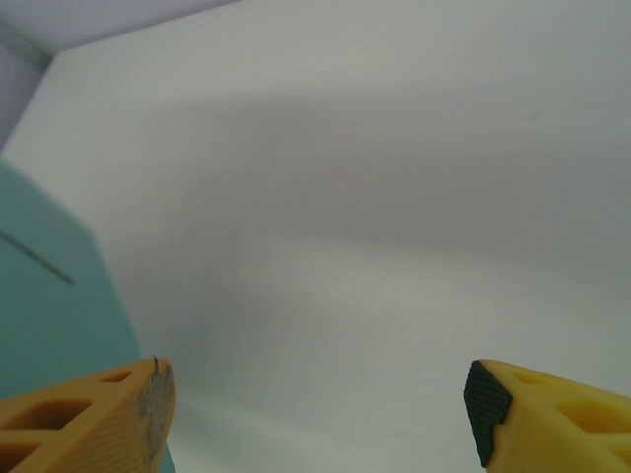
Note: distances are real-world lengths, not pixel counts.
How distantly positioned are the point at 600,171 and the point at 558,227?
0.153 ft

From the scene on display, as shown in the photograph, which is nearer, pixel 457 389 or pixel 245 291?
pixel 457 389

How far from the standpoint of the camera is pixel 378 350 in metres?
0.268

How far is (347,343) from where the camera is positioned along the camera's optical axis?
0.914ft

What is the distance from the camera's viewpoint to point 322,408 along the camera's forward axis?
0.268 m

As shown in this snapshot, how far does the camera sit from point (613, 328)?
21.6cm

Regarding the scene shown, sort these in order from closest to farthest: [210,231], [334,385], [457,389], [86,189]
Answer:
[457,389], [334,385], [210,231], [86,189]

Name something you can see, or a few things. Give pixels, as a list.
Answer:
- paper box (38,296)

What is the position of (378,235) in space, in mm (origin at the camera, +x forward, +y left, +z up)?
(301, -47, 1)

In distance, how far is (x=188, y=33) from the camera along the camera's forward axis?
1.796 ft

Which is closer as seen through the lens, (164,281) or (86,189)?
(164,281)

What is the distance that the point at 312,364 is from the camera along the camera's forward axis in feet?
0.931

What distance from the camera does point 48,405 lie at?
7.2cm

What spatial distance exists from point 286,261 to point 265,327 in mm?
57

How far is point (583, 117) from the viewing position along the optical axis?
0.881 feet

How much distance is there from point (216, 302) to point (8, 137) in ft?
2.114

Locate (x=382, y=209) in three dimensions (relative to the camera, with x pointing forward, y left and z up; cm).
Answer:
(30.8, -5.1, 2.1)

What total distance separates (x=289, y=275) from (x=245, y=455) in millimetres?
138
